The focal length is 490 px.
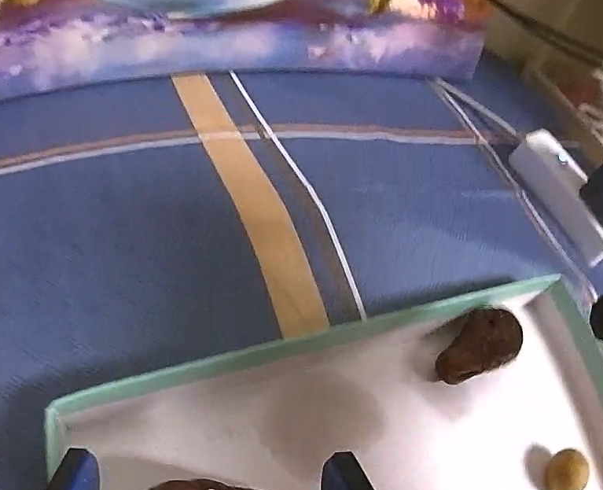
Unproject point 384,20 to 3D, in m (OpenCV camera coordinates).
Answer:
(0.073, -0.183, 0.362)

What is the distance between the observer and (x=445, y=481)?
0.660ft

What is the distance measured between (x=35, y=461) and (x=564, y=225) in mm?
397

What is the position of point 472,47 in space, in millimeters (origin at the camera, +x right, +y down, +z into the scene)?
(170, -192, 419)

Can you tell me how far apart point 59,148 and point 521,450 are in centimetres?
30.6

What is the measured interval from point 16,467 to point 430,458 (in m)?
0.183

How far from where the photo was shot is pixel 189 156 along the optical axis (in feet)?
0.880

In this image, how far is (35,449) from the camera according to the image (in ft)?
0.510

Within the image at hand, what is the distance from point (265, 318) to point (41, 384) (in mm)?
104

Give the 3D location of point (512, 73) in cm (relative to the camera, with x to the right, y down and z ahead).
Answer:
(26.5, -21.6, 53.0)

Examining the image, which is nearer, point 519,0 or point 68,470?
point 68,470

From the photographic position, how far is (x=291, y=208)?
0.262 metres

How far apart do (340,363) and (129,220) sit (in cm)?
12.4

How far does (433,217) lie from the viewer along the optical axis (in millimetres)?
301

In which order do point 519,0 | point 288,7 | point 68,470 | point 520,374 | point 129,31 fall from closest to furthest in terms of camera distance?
point 68,470 → point 520,374 → point 129,31 → point 288,7 → point 519,0

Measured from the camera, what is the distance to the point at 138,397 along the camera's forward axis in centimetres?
16.7

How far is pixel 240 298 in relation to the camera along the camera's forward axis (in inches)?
8.70

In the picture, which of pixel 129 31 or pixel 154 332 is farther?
pixel 129 31

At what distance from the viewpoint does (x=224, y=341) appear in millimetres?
207

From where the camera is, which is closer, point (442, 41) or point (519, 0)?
point (442, 41)

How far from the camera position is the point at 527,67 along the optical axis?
569mm

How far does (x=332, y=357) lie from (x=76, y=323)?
0.116 m

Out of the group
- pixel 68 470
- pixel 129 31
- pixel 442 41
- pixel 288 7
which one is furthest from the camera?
pixel 442 41
